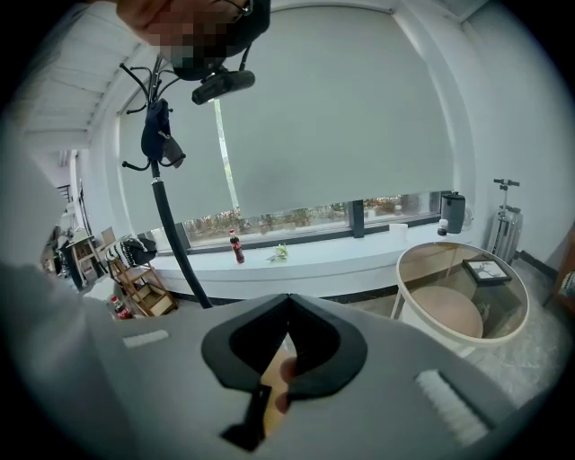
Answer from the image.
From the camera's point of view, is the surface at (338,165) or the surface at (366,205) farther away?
the surface at (366,205)
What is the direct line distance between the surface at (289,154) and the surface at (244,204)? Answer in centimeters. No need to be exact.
around 44 cm
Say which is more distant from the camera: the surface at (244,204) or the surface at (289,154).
the surface at (244,204)
